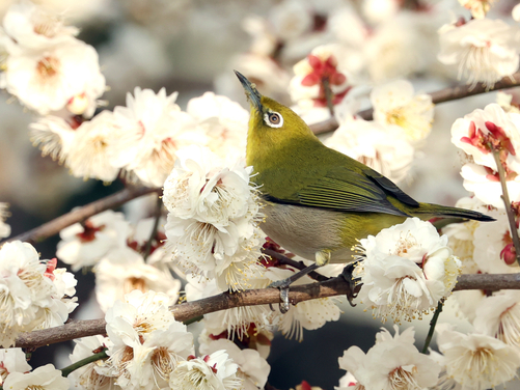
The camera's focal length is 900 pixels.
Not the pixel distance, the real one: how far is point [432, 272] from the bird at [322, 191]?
79 millimetres
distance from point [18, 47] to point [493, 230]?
207 millimetres
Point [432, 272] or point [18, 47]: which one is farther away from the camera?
Point [18, 47]
